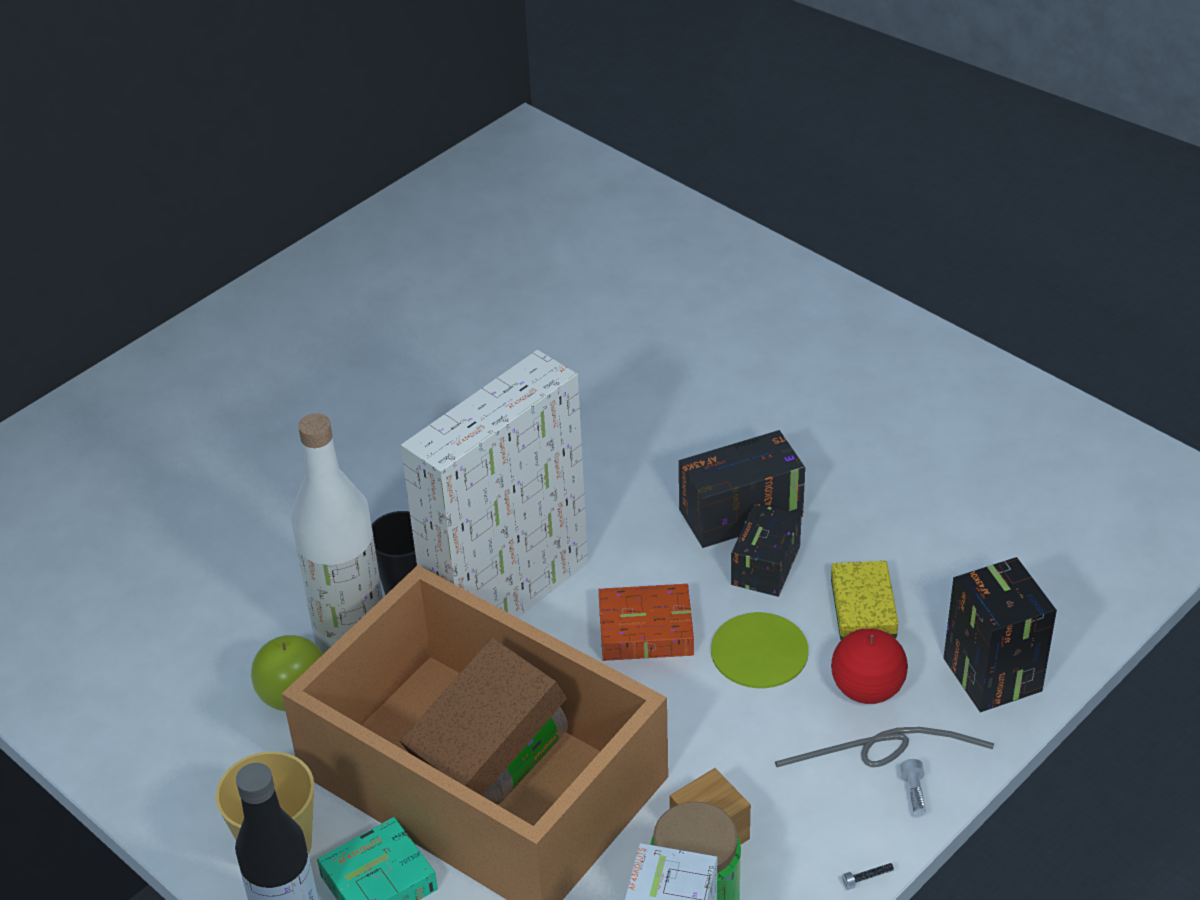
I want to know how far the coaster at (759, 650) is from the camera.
2.10 meters
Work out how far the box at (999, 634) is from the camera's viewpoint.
1.96 meters
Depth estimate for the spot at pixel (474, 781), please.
1.88 meters
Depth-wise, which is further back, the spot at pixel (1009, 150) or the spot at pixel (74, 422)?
the spot at pixel (1009, 150)
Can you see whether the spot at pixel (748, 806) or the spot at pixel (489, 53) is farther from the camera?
the spot at pixel (489, 53)
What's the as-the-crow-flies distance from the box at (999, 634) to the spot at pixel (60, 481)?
1.06 meters
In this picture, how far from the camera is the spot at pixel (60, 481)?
2.32 meters
